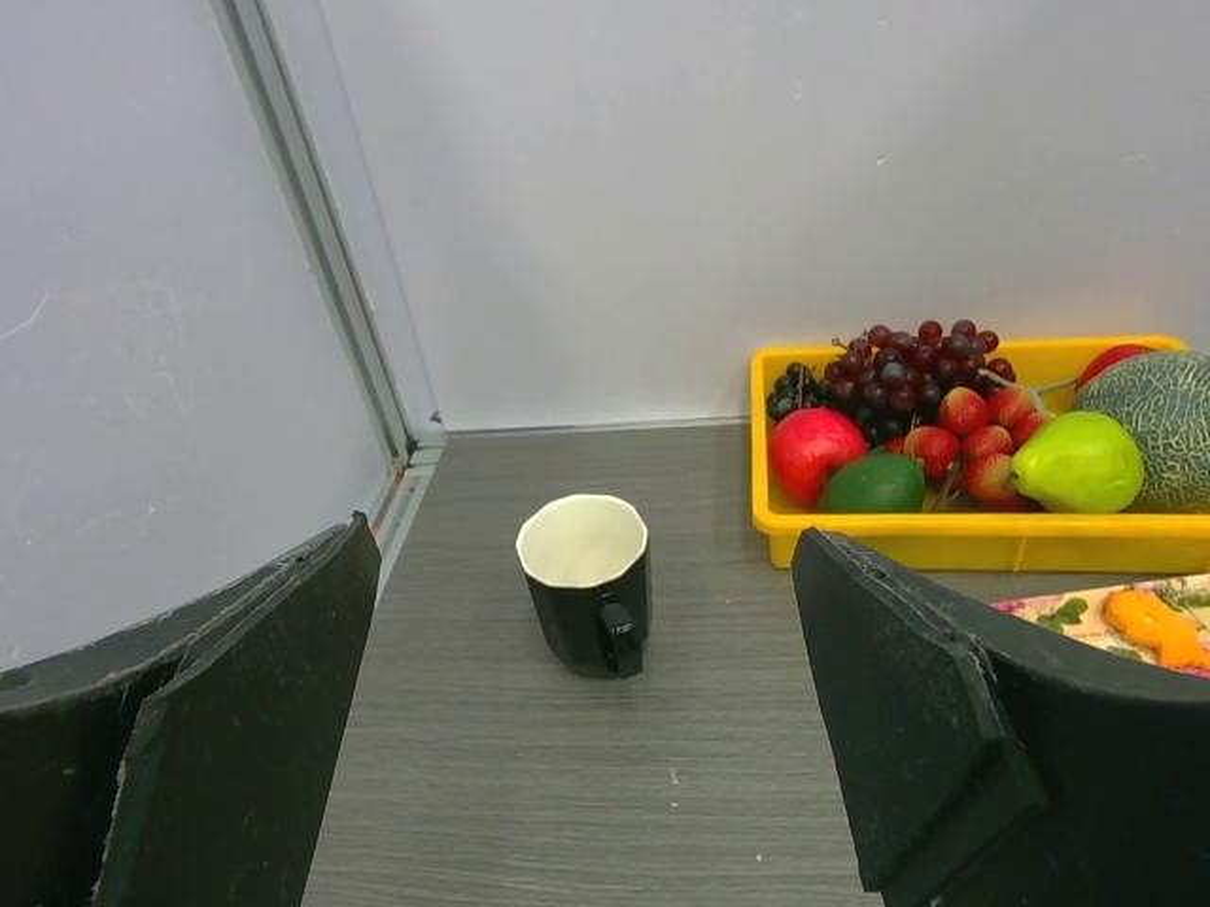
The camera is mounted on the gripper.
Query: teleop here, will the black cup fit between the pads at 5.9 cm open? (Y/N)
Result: N
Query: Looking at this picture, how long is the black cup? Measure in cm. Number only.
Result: 11.9
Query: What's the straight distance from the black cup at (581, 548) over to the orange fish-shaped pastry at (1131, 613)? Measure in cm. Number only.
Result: 36.2
